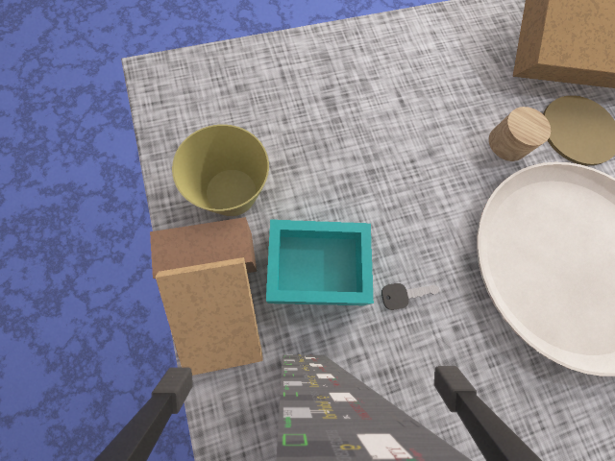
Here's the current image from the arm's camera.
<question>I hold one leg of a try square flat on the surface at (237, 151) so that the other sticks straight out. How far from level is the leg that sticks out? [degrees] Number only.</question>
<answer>15</answer>
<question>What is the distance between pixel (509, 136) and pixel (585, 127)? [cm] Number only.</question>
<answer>11.9</answer>
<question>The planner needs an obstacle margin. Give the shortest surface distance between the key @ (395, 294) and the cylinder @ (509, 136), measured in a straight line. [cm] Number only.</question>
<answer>16.4</answer>
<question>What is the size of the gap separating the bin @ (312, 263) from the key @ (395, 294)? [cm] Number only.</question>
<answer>1.6</answer>
